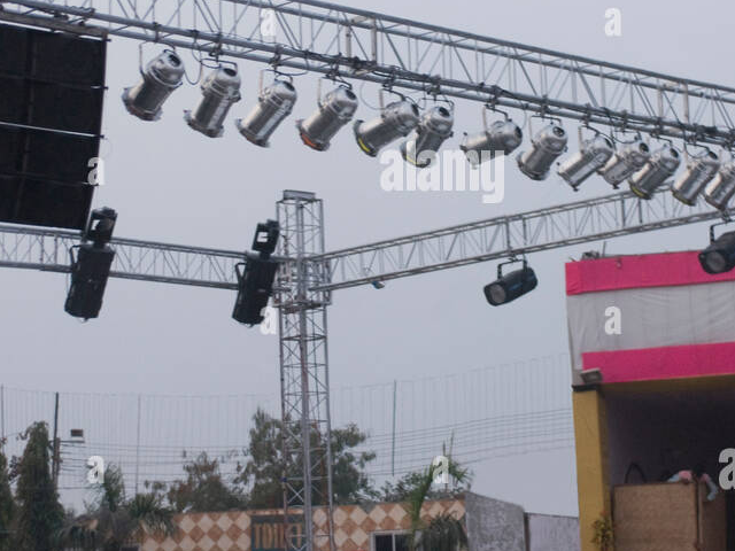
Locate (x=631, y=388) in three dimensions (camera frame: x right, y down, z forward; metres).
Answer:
(3.71, 1.59, 21.34)

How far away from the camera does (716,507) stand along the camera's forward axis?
20469mm

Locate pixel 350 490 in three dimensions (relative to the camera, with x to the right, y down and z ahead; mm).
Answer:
(-474, 6288, 44774)

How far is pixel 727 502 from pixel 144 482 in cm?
1028

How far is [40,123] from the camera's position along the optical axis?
1026cm

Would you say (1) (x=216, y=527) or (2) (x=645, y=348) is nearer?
(2) (x=645, y=348)

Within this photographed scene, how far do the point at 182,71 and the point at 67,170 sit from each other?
165 centimetres

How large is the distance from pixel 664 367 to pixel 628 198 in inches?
130

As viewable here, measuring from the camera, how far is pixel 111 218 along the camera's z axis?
17.4 metres

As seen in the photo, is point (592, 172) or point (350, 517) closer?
point (592, 172)

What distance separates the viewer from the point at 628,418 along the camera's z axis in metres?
22.3

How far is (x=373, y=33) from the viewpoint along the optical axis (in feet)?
41.6

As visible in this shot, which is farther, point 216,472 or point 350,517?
point 216,472

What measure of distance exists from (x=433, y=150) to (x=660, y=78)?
2829 mm

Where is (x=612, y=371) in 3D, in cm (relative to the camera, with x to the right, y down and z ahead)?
(343, 134, 2119)

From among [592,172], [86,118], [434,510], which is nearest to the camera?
[86,118]

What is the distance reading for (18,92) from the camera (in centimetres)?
1014

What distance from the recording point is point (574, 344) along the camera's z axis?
21.5 meters

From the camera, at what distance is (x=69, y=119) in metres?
10.4

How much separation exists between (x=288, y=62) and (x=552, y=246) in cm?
776

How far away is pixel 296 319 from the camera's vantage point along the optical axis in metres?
20.3

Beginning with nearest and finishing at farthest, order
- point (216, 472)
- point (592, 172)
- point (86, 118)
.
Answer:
1. point (86, 118)
2. point (592, 172)
3. point (216, 472)

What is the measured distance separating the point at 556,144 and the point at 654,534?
314 inches
